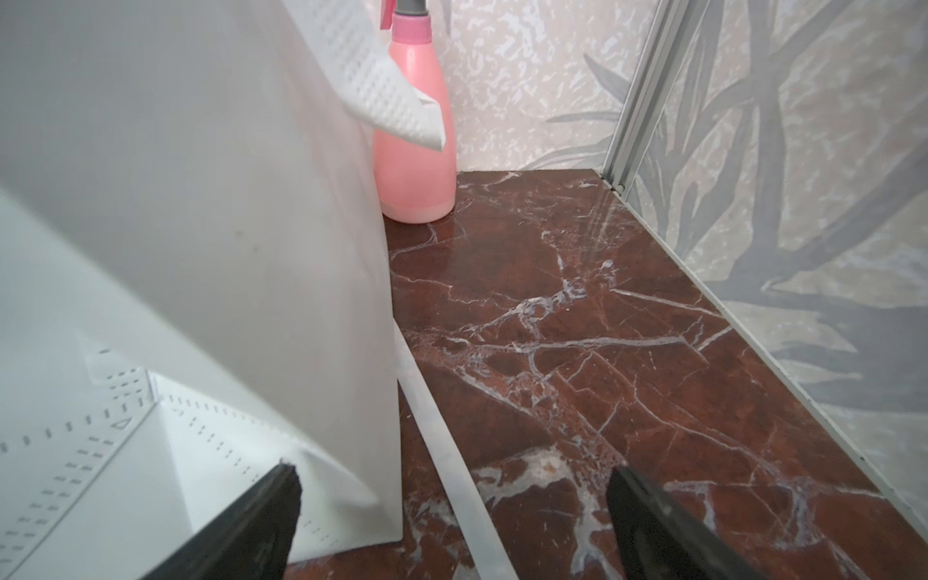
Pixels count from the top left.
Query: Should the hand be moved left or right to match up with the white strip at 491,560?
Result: Right for the white strip at 491,560.
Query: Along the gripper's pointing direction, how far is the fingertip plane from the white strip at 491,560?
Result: 0.019 meters or so.
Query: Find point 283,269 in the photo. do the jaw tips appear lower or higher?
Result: The jaw tips are lower in the photo.
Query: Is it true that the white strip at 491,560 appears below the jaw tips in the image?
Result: Yes.
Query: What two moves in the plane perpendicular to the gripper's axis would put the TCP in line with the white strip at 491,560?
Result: It's 0.016 meters to the right and 0.079 meters down.
